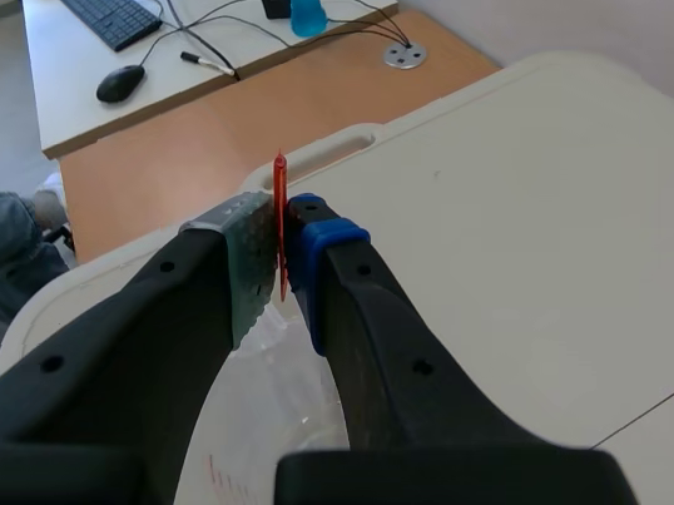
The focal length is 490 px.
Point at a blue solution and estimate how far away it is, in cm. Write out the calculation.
Location: (308, 15)
Endpoints: (290, 11), (322, 10)
Size in pixels = √((322 − 290)² + (11 − 10)²) = 32 px
True size ≈ 5.8 cm
Distance from the camera = focal length × true size ÷ size in pixels = 490 × 5.8 ÷ 32 = 88.8 cm
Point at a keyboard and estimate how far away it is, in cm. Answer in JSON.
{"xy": [104, 9], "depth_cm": 107.3}
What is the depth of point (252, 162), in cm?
74.1
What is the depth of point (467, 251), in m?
0.34
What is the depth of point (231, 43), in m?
0.93
